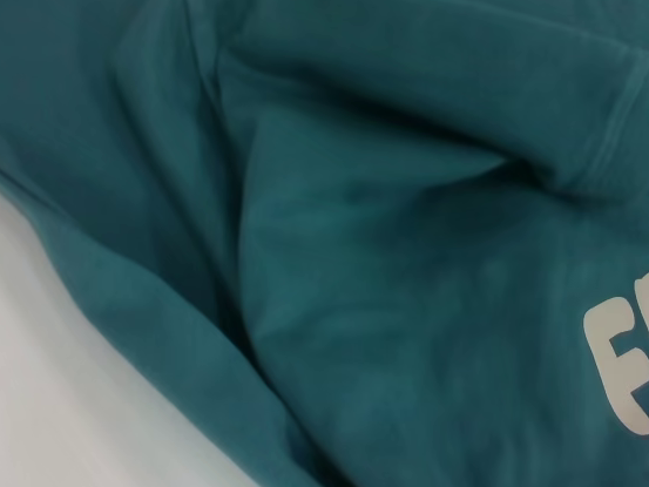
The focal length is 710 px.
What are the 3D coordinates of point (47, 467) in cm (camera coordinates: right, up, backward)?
(-7.6, -6.2, -19.8)

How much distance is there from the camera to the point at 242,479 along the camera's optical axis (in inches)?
8.12

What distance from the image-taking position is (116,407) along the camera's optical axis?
0.210 meters

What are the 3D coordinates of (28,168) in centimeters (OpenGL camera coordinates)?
(-8.7, 2.2, -21.3)

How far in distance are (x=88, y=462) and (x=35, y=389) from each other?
0.085ft

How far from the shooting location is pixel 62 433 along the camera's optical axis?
0.664 feet

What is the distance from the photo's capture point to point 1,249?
0.218 metres

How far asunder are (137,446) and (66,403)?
2.4cm

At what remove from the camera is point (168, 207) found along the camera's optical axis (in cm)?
21.8

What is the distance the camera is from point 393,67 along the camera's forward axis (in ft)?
0.758

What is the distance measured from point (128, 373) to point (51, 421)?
0.080 ft

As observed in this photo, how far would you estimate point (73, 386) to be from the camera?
0.684 ft

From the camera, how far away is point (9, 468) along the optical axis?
0.195 meters

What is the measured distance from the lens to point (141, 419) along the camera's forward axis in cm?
21.1

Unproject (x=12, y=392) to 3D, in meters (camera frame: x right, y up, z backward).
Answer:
(-0.087, -0.042, -0.203)
